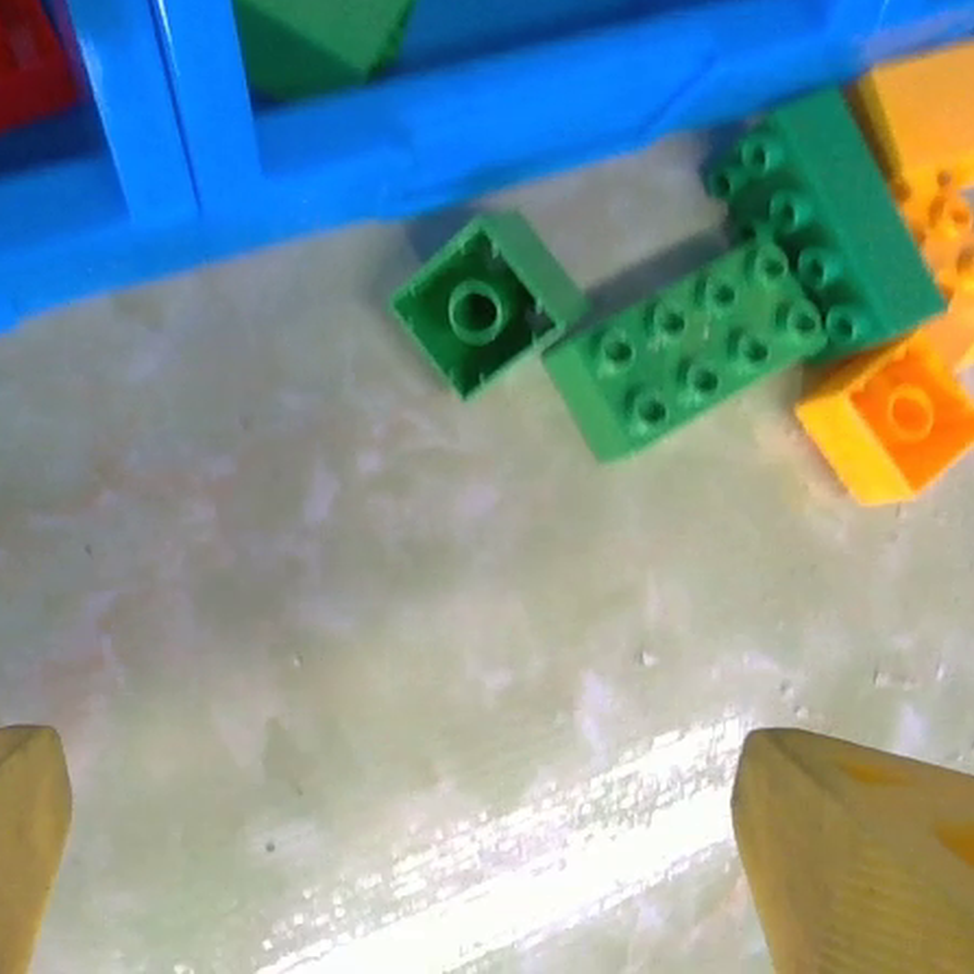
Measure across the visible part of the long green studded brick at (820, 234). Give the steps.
Real size ≈ 6.2 cm
Edge pixels: (764, 121), (875, 343)
Size in the image = √((875 − 764)² + (343 − 121)²) = 248 px
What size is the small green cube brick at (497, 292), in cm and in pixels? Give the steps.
Real size ≈ 3.7 cm
Edge pixels: (424, 350), (547, 254)
Size in the image = √((547 − 424)² + (350 − 254)²) = 156 px
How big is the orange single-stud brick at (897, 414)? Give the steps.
Real size ≈ 3.8 cm
Edge pixels: (831, 464), (953, 372)
Size in the image = √((953 − 831)² + (464 − 372)²) = 153 px
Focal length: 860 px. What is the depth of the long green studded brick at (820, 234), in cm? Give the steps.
Depth = focal length × real size / size in the image = 860 × 6.2 / 248 = 21.5 cm
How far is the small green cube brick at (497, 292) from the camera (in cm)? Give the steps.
Depth = focal length × real size / size in the image = 860 × 3.7 / 156 = 20.4 cm
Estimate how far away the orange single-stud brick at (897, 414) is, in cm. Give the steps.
Depth = focal length × real size / size in the image = 860 × 3.8 / 153 = 21.4 cm
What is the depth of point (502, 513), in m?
0.214
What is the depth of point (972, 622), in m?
0.233
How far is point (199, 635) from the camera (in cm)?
19.6
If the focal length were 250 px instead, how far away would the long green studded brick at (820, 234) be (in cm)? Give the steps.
Depth = focal length × real size / size in the image = 250 × 6.2 / 248 = 6.2 cm
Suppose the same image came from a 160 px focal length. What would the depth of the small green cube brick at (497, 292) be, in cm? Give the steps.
Depth = focal length × real size / size in the image = 160 × 3.7 / 156 = 3.8 cm
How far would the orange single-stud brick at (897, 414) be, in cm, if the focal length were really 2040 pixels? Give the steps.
Depth = focal length × real size / size in the image = 2040 × 3.8 / 153 = 50.7 cm
